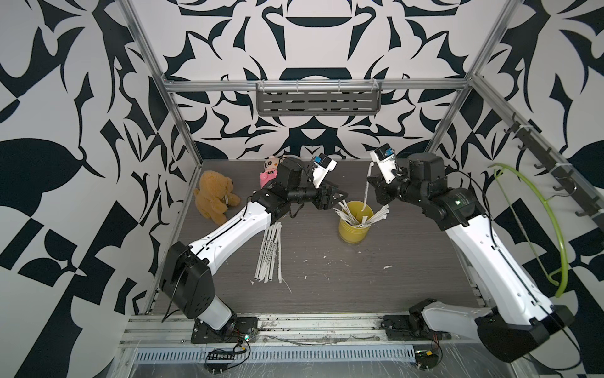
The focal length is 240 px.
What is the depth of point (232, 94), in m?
0.988
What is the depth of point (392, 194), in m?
0.594
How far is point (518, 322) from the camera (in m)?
0.390
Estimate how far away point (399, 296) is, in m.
0.816
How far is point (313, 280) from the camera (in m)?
0.863
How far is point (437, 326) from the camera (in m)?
0.616
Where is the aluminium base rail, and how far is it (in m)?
(324, 329), 0.771 m
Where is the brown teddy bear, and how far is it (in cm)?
(214, 195), 88.5 cm
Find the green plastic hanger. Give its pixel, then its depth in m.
(497, 172), 0.802 m
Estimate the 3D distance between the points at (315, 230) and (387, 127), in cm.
60.3
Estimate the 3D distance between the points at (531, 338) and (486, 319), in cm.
13.5
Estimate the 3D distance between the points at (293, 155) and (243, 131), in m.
0.274
